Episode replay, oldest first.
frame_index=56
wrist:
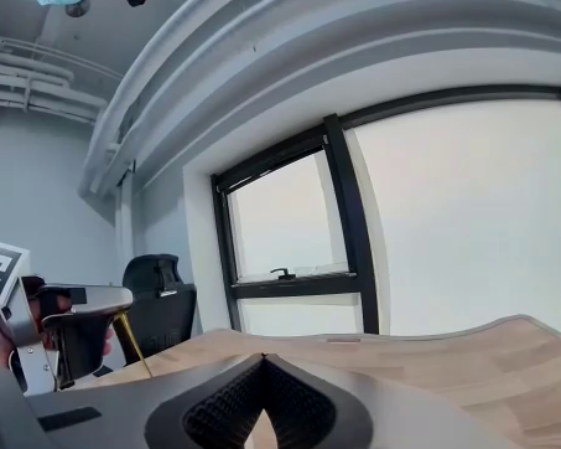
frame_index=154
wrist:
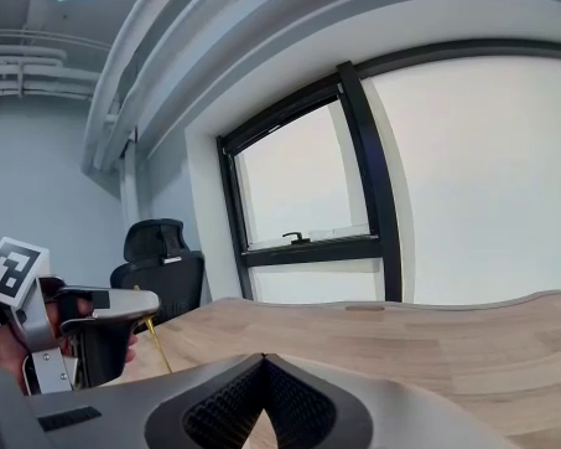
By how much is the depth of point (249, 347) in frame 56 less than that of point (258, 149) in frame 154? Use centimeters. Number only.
58.1
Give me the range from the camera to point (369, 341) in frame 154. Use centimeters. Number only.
32.9
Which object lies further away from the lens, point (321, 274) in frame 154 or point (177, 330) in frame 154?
point (321, 274) in frame 154
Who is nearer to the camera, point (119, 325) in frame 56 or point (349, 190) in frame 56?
point (119, 325) in frame 56
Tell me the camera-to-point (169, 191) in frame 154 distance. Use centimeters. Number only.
118.1
